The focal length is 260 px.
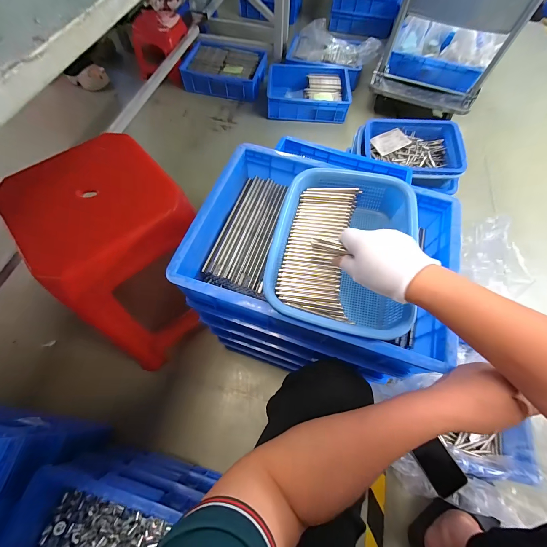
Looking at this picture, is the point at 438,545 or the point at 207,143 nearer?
the point at 438,545

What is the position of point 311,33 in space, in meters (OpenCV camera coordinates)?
(0.202, -1.285, 1.408)

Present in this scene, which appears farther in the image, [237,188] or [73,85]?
[73,85]

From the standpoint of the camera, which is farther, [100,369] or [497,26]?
[497,26]

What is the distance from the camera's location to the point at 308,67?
1.328m

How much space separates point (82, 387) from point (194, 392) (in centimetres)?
31.8

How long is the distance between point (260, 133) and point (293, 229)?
108.0 cm

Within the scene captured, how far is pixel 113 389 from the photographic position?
789 mm

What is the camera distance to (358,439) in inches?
11.32

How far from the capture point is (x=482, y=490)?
0.564 metres

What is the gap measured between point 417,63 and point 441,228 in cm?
114.9

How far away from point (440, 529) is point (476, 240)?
751 millimetres

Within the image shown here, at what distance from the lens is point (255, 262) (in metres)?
0.464

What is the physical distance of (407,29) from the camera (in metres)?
1.085

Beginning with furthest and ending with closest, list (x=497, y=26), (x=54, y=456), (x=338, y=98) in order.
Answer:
(x=338, y=98), (x=497, y=26), (x=54, y=456)

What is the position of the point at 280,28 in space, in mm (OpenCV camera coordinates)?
(37, -1224, 1309)

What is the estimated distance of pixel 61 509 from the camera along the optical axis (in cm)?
45.6

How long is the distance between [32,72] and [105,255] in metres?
0.288

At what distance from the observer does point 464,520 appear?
0.564 metres

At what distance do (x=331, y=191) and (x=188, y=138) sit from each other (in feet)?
3.502

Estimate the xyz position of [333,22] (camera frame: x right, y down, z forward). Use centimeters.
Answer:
(38.1, -158.1, 165.5)

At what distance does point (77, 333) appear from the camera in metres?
0.783

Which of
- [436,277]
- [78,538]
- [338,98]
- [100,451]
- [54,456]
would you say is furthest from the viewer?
[338,98]
